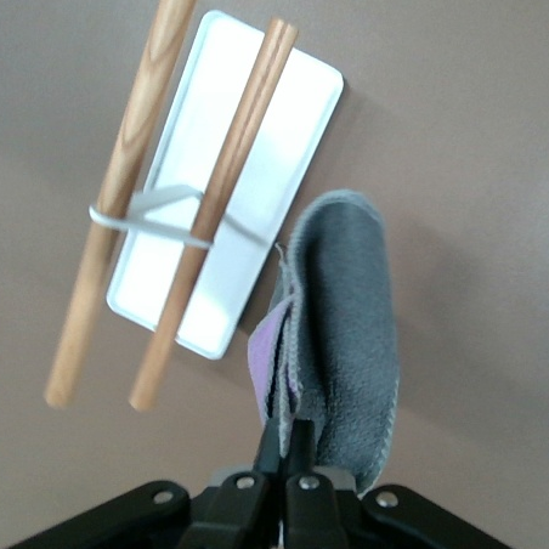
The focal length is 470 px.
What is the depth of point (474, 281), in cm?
35.1
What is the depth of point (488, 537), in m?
0.10
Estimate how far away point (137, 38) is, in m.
0.33
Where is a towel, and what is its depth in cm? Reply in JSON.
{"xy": [321, 351], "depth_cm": 19.1}
